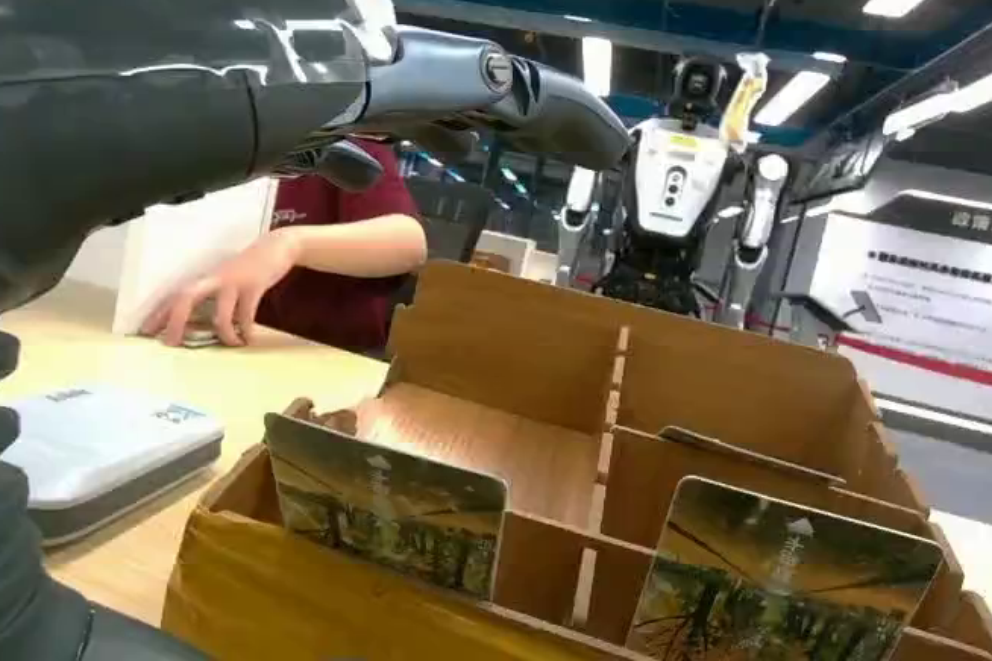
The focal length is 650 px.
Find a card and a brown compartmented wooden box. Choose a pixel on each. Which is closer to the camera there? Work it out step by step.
Card: pixel (784, 581), depth ≈ 13.7 cm
Brown compartmented wooden box: pixel (543, 373), depth ≈ 28.9 cm
Depths: 13.7 < 28.9
Closer to the camera: card
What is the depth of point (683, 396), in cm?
27.9
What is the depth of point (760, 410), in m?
0.273
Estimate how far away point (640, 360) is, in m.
0.280
